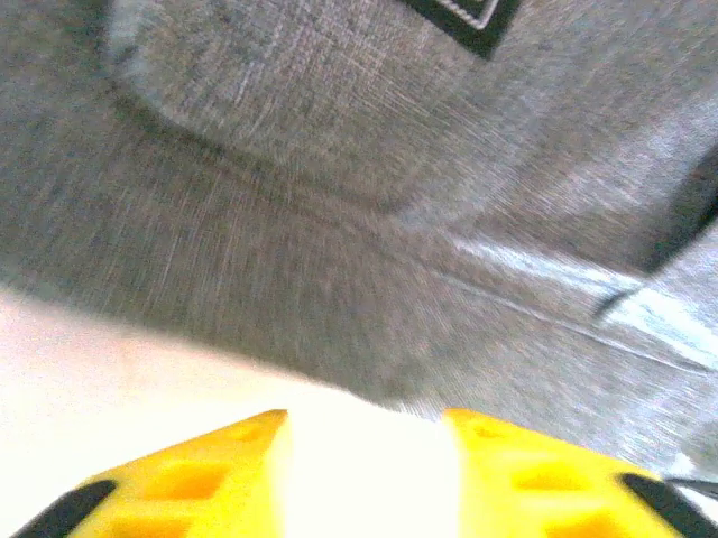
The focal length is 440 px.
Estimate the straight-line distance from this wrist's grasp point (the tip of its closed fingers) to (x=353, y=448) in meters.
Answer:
0.063

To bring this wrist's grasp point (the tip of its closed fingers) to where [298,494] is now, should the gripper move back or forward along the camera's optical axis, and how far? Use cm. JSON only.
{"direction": "forward", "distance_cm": 5.0}

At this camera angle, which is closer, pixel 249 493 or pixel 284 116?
pixel 249 493

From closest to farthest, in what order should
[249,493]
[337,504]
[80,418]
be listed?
[249,493]
[80,418]
[337,504]

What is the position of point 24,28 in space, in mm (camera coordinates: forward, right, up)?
(71, -55, 39)

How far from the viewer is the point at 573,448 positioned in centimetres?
7.2

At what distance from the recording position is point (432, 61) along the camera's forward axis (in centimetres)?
9.8

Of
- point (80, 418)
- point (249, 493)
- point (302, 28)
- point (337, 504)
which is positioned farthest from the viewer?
point (337, 504)

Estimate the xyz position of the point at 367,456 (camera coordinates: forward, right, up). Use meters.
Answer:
(0.153, 0.003, -0.066)

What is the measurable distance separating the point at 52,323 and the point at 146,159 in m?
0.050

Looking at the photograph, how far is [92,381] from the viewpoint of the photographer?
0.111 m

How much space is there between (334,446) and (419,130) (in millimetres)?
104

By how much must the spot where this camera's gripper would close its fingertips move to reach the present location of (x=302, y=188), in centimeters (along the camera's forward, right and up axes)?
(1.1, -1.5, 5.4)

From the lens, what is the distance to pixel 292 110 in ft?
0.299

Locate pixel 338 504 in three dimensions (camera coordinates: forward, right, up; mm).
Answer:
(152, -7, -82)

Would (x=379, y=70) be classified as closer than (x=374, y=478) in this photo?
Yes

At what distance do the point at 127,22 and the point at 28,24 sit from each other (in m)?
0.015

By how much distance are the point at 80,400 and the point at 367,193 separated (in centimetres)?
9.0

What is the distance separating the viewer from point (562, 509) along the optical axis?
58mm

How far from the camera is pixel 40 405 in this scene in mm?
107

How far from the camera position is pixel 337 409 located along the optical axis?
14.4 centimetres

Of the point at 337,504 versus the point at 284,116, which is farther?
the point at 337,504

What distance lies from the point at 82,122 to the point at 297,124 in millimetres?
40

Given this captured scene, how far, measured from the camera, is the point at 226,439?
0.252 ft

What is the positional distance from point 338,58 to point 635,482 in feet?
0.295

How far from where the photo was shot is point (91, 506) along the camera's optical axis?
0.192 feet

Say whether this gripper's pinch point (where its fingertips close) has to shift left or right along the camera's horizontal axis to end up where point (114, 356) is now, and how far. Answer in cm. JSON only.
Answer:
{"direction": "left", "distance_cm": 6.4}
